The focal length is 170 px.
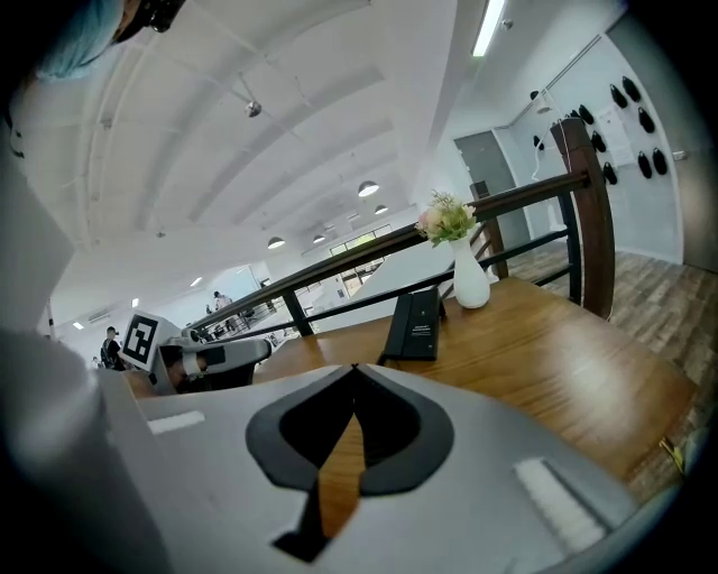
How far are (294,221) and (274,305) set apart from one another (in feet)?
10.737

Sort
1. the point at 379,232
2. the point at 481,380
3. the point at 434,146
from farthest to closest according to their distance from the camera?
1. the point at 379,232
2. the point at 434,146
3. the point at 481,380

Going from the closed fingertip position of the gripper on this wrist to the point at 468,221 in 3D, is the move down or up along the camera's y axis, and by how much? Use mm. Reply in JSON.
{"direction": "up", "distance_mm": 213}

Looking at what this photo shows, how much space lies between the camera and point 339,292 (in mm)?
5675

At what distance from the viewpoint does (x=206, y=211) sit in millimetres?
3765

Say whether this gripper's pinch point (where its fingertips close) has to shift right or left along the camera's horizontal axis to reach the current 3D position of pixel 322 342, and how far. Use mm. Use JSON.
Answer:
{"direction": "left", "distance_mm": 133}

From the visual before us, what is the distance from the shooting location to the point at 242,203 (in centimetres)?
419.3

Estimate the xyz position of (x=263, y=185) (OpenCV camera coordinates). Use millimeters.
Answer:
(-2490, -2595, 3883)

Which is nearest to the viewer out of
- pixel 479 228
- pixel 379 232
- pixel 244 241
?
pixel 479 228

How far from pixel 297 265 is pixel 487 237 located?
6.479m

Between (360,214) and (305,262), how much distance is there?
3.096 m

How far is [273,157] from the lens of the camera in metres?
3.133

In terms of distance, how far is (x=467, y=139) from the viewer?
92.23 inches

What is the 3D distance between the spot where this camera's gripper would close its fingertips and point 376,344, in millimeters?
427

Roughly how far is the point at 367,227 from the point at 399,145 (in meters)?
3.522

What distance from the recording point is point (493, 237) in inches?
67.53

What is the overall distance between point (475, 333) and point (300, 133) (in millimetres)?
4267

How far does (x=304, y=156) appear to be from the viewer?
3468mm

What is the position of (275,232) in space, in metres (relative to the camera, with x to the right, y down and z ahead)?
(-3.086, -1.898, 6.044)

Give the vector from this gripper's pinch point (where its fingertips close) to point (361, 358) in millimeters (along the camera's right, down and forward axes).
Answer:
(24, 168, 362)

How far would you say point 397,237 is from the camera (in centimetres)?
63.5

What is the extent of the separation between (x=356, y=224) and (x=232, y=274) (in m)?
5.141

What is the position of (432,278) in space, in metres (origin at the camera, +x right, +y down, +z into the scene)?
(0.313, -0.014, 0.661)

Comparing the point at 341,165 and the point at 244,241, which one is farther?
the point at 244,241

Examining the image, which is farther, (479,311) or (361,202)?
(361,202)

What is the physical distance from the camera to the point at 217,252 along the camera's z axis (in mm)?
4607

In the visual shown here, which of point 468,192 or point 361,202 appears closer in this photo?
point 468,192
